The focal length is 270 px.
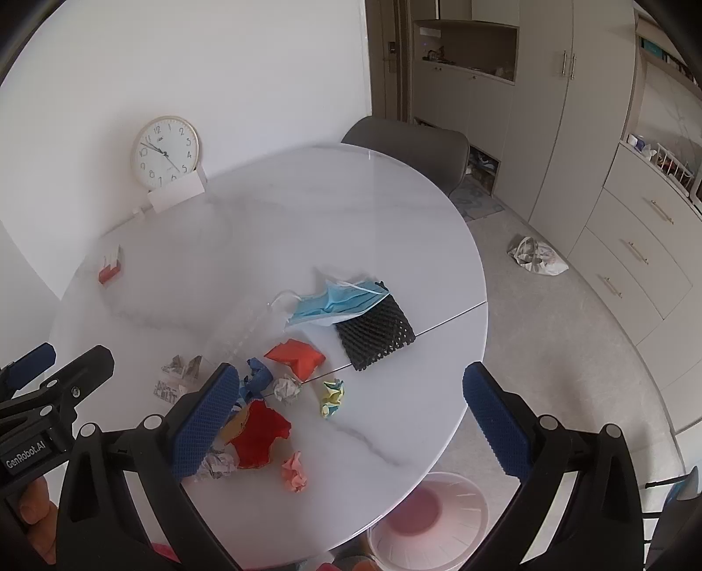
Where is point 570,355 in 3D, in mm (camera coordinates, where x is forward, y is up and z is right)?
(1031, -346, 1143)

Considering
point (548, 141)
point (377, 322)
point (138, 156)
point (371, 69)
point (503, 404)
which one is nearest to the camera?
point (503, 404)

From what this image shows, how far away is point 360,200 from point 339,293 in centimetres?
30.6

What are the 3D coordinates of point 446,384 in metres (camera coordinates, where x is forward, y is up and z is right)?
(0.344, -0.131, 0.134)

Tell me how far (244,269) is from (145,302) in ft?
0.828

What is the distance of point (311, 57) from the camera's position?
24.79 inches

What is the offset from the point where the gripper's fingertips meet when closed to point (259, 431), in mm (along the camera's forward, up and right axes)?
(156, -137, -112)

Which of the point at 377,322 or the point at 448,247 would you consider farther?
the point at 448,247

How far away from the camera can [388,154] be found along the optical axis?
2.650 ft

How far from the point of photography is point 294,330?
41.5 cm

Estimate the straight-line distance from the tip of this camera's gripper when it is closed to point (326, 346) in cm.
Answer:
27.1

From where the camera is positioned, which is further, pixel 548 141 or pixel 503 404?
pixel 548 141

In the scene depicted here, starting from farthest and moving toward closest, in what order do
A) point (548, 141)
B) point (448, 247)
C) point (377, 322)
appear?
point (548, 141), point (448, 247), point (377, 322)

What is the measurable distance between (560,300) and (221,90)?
1.877 metres

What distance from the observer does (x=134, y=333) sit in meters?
0.423

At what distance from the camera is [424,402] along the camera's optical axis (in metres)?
0.332

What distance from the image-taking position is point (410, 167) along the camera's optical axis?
718mm

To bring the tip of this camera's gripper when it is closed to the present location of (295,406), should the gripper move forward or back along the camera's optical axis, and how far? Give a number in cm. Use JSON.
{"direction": "forward", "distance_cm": 20.9}

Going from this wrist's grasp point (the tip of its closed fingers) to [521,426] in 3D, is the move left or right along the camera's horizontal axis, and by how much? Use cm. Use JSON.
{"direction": "right", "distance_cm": 5.2}

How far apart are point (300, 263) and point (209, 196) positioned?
1.525 feet

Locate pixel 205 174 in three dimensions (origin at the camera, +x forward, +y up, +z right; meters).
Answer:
(0.768, 0.390, -0.494)

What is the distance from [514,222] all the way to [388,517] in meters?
1.928

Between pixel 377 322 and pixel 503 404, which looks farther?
pixel 377 322

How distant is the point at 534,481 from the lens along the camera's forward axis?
43mm

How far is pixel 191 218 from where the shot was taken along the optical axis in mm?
649

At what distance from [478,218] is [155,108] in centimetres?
190.4

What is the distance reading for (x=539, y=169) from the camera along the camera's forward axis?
131.8cm
